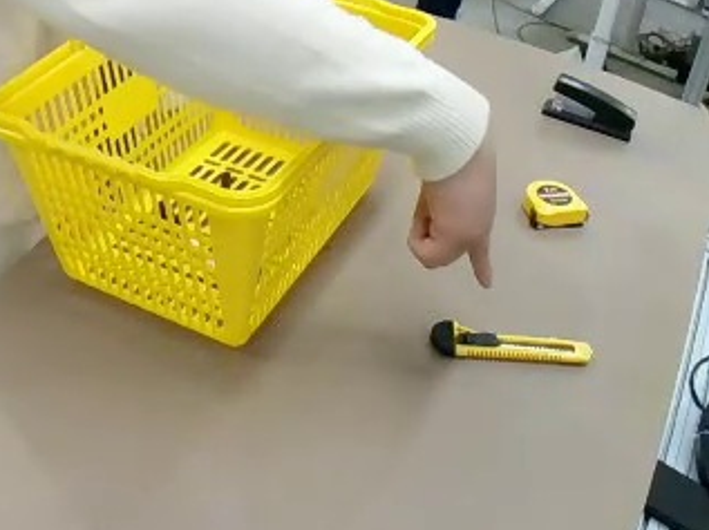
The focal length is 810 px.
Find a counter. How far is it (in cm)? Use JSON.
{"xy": [197, 495], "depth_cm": 57.9}
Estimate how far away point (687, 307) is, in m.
0.766
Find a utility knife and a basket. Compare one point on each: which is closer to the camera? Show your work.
Utility knife: at (513, 347), depth ≈ 69.0 cm
Basket: at (175, 197), depth ≈ 51.1 cm
Compare the depths: 51.1 < 69.0
Closer: basket
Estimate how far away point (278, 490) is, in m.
0.587
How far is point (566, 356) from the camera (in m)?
0.693
